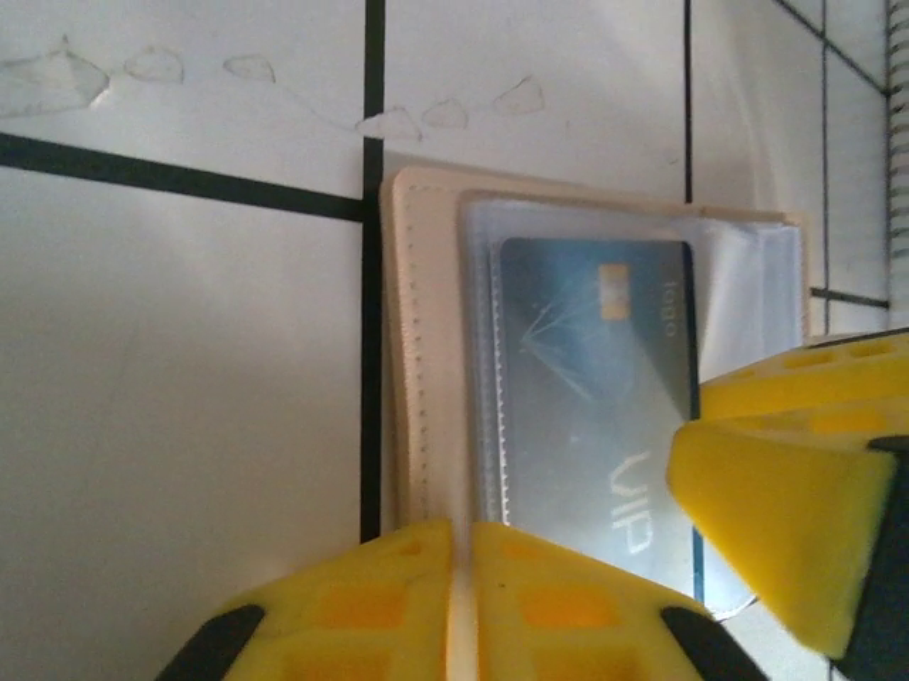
By how much, and which way, is the blue credit card located at [598, 383] off to the side of the gripper? 2.7 cm right
What's the approach-axis offset to the blue credit card located at [598, 383] from the fingertips? Around 2.5 cm
